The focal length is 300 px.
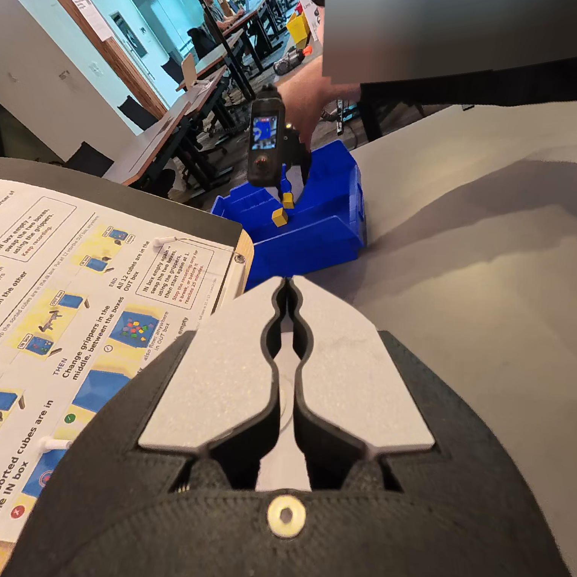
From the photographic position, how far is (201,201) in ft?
10.850

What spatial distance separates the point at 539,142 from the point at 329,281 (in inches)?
14.36

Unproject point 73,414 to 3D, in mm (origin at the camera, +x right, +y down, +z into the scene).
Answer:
(-159, 93, 219)

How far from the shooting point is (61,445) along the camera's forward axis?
19.5cm

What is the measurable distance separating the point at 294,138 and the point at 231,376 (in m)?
0.434

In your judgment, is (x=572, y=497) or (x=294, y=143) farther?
(x=294, y=143)

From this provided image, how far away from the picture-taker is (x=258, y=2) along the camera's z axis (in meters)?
5.119

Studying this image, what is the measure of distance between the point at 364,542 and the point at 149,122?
423.6cm

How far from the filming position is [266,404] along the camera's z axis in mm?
70

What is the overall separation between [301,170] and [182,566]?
1.656ft

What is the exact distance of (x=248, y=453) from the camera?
0.068 meters

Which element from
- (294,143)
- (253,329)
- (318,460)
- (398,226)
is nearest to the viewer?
(318,460)

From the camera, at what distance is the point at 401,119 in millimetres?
2297

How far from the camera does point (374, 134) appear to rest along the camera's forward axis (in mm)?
1794

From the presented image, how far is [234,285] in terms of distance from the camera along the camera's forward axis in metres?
0.301

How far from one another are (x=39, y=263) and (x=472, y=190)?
1.798 ft

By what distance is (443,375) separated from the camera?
323 mm

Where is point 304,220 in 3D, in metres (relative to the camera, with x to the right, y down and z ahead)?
(0.032, -0.138, 0.635)

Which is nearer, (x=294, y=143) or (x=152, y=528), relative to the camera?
(x=152, y=528)

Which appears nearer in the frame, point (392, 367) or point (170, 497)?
point (170, 497)

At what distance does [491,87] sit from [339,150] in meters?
0.230

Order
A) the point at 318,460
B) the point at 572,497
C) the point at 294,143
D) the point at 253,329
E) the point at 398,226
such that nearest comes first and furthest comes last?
the point at 318,460 < the point at 253,329 < the point at 572,497 < the point at 294,143 < the point at 398,226

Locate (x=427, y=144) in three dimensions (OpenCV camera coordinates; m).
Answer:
(0.260, -0.267, 0.585)
